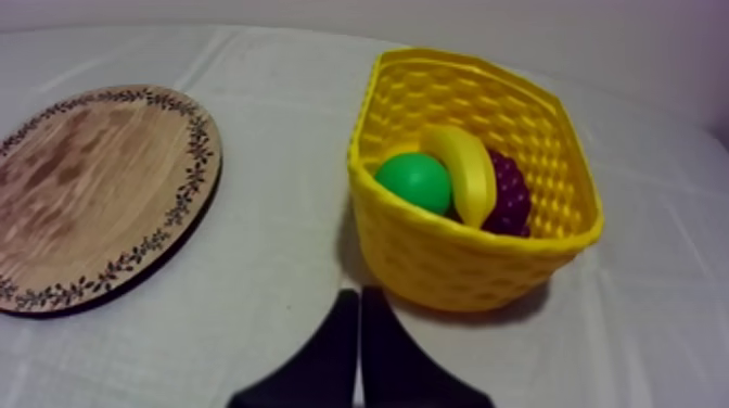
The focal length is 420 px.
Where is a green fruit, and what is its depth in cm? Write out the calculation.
Location: (411, 175)
Edge pixels: (387, 161), (450, 196)
Span in the image = sqrt((450 - 387)**2 + (196 - 161)**2) = 72 px
Actual span ~ 5.6 cm
Depth = focal length * actual span / span in the image = 420 * 5.6 / 72 = 32.7 cm
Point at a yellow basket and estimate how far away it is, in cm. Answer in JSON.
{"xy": [457, 268], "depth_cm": 25.1}
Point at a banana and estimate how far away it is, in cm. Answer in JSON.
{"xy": [449, 143], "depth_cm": 33.8}
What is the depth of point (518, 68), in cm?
61.0
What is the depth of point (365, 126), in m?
0.284
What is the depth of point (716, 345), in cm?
30.6
